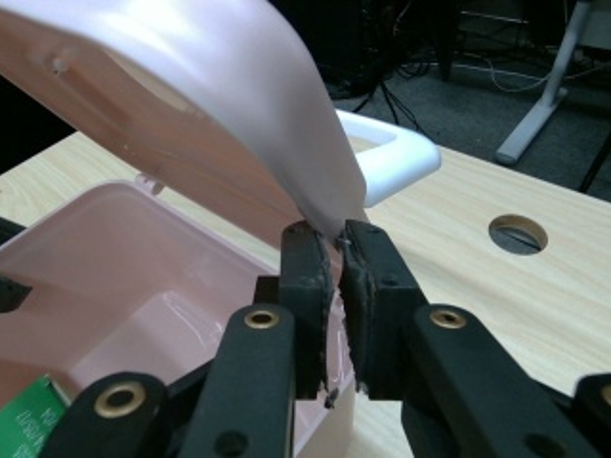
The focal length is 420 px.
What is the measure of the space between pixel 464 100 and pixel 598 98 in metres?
0.480

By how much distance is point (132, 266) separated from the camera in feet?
1.084

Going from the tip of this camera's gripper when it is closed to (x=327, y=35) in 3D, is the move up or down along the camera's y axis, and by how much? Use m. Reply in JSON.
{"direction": "up", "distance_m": 0.747}

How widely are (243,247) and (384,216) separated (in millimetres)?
141

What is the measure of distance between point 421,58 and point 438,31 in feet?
1.334

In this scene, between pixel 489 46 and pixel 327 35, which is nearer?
pixel 327 35

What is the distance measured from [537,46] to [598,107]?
0.448m

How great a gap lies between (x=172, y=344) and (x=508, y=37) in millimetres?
2168

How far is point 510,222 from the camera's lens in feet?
1.326

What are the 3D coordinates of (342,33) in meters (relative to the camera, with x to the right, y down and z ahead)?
(0.138, -0.735, 1.559)

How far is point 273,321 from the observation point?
2.72 inches

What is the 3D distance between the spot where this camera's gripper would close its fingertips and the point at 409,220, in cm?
30.8

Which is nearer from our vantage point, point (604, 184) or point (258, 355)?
point (258, 355)

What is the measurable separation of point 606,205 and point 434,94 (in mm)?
1431

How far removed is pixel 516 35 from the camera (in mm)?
1948

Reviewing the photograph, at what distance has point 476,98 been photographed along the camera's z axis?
1.665 metres

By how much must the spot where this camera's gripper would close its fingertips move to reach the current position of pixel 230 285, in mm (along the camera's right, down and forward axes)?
(-56, 32, 166)

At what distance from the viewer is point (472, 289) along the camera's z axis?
0.348 metres

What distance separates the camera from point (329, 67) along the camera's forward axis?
1717 millimetres

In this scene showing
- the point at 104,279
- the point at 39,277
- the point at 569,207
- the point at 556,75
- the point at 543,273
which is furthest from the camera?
the point at 556,75

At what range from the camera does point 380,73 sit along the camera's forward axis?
69.28 inches

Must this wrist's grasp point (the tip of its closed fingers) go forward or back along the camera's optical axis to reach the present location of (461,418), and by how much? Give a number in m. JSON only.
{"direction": "back", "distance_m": 0.061}

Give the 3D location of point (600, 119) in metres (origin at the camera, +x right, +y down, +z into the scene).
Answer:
(1.051, -0.392, 1.501)

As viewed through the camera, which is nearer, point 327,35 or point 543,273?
point 543,273

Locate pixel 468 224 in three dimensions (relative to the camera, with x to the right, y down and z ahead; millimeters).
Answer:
(153, -4, 395)

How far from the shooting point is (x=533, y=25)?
1790 millimetres

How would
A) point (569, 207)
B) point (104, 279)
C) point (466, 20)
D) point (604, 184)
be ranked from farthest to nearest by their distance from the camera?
point (466, 20)
point (604, 184)
point (569, 207)
point (104, 279)
